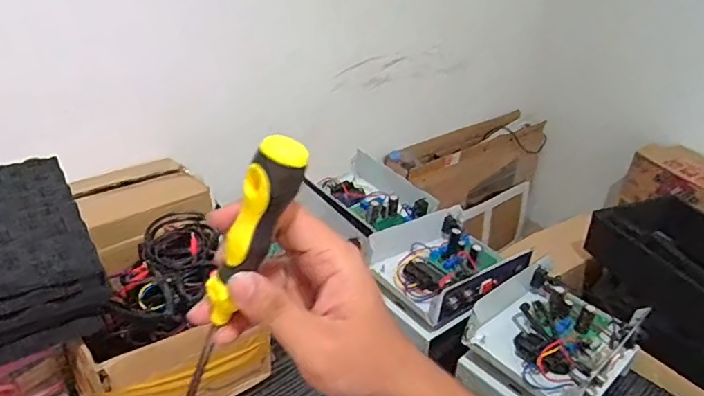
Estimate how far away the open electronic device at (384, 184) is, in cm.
88.3
